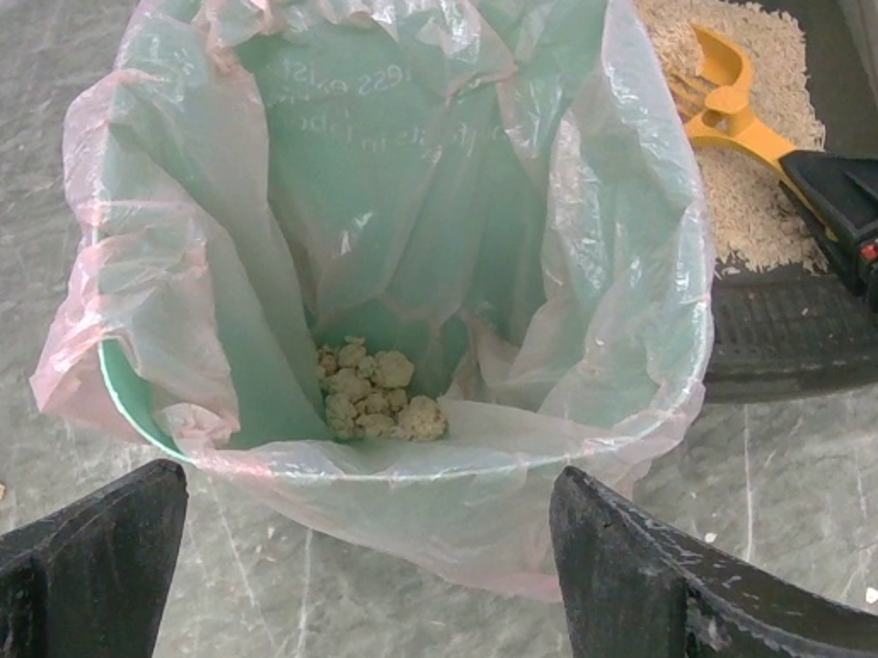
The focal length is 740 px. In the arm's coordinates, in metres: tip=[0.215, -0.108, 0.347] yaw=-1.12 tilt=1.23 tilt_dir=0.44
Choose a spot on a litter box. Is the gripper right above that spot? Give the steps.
Litter box: at (803, 345)
Where the gripper would land: (363, 540)
Error right in the image ~ 0.261 m
Error up in the image ~ 0.139 m
Image right, in the arm's axes = (cos(yaw), sin(yaw)) = (cos(-1.12), sin(-1.12)) = (0.436, -0.900)
Image up, in the arm's axes = (-sin(yaw), cos(yaw)) = (0.900, 0.436)
Move = error right * image right + error up * image up = 0.261 * (0.436, -0.900) + 0.139 * (0.900, 0.436) = (0.239, -0.174) m
Target = tip + move = (0.215, -0.108) + (0.239, -0.174) = (0.454, -0.282) m
Distance to move = sqrt(0.239**2 + (-0.174)**2) = 0.296 m
Lined up (within 0.02 m)? 0.296 >= 0.02, so no
